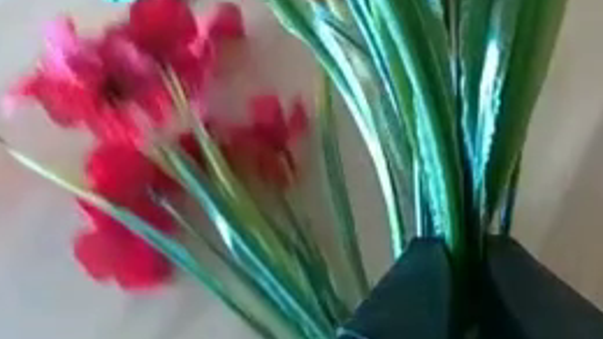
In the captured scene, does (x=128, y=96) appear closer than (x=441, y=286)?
No

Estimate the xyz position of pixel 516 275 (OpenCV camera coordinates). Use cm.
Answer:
(2.6, 1.3, 8.8)

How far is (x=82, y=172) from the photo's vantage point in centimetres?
27.3

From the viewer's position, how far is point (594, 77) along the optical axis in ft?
0.78

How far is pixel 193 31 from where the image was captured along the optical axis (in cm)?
26.3

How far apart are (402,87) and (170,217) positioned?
0.15 metres

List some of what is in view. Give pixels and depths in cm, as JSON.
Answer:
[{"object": "red spray", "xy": [142, 140], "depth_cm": 25.0}]

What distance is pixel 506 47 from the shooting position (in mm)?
107

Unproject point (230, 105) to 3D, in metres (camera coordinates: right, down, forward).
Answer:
(-0.024, -0.022, 0.265)

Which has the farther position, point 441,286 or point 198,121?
point 198,121

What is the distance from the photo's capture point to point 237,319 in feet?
0.81

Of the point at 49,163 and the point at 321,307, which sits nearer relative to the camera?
the point at 321,307

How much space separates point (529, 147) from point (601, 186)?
2.6cm

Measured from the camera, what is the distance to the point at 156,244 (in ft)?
0.81

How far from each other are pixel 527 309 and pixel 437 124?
0.04 meters

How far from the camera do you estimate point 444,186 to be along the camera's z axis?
0.11 m

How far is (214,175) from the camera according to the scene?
9.77 inches

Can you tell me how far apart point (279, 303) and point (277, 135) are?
2.15 inches
